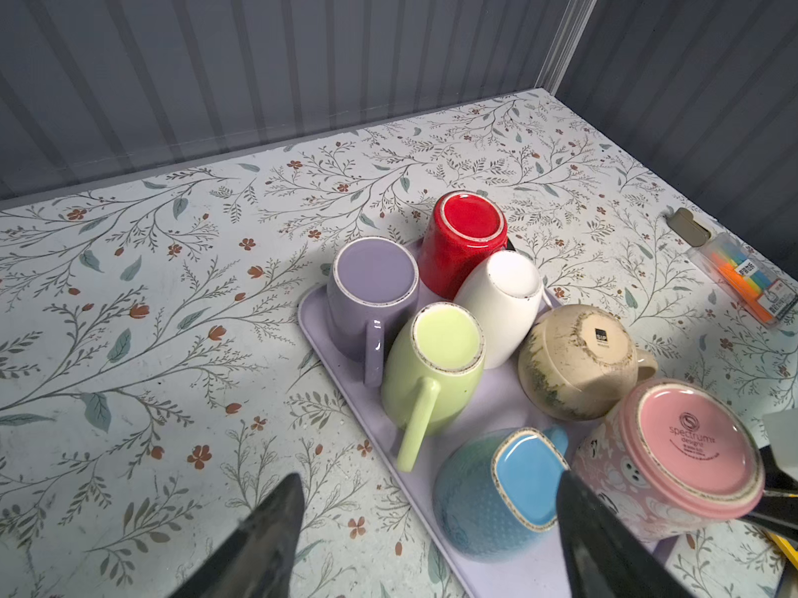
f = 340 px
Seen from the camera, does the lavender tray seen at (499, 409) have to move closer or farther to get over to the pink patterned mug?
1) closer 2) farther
1
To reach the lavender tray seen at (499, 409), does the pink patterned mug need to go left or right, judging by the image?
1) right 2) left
2
